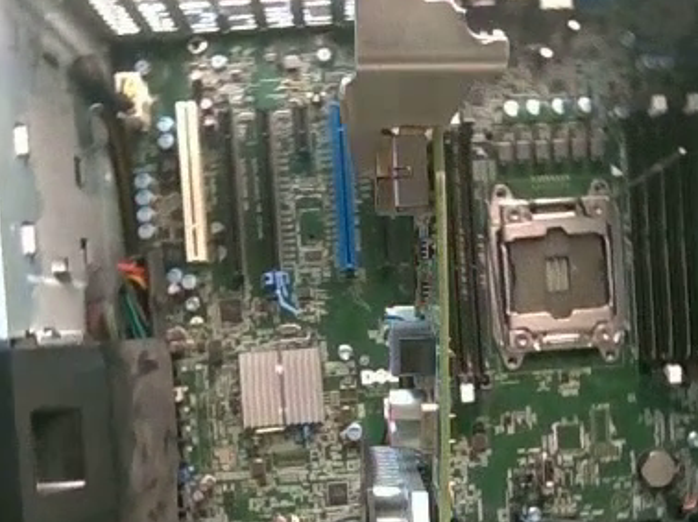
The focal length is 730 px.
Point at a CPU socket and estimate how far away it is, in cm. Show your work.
Position in the image: (556, 255)
Endpoints: (551, 200), (561, 349)
Size in pixels = sqrt((561 - 551)^2 + (349 - 200)^2) = 149 px
Physical size ≈ 8.3 cm
Distance from the camera = focal length * physical size / size in pixels = 730 * 8.3 / 149 = 40.7 cm
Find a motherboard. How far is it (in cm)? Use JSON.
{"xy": [292, 273], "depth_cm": 40.4}
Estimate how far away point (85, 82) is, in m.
0.339
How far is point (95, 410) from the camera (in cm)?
28.3
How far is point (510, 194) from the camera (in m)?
0.405
